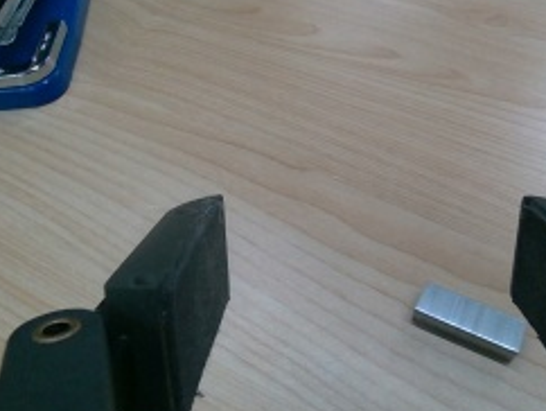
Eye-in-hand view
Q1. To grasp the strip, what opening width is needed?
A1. 15 mm

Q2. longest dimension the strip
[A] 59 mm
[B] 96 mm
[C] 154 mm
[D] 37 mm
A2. D

